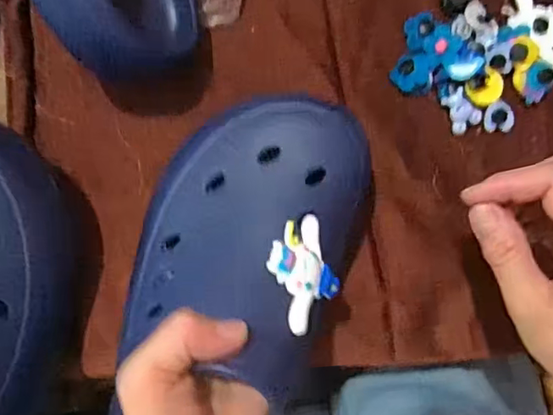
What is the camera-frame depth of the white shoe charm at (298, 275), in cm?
27.6
